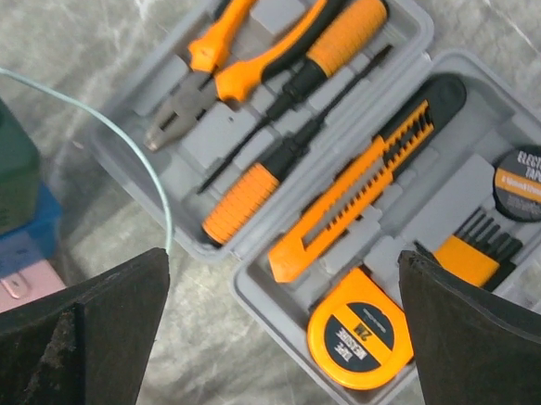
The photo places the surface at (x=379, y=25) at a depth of 241 millimeters.
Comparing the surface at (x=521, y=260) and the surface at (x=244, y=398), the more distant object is the surface at (x=244, y=398).
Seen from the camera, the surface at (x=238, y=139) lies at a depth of 251 millimeters.
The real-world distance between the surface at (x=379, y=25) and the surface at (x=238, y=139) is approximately 111 millimeters.
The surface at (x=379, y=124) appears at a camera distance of 233 millimeters.
